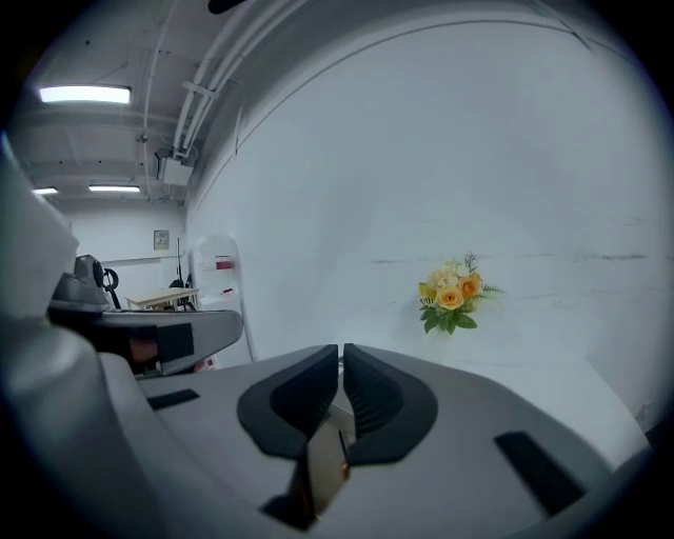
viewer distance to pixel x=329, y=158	22.1 in
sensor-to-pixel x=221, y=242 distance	40.9 in
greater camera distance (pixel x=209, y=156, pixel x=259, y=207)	Pixel x=209, y=156
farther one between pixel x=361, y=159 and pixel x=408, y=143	Pixel x=361, y=159
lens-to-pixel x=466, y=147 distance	12.2 in
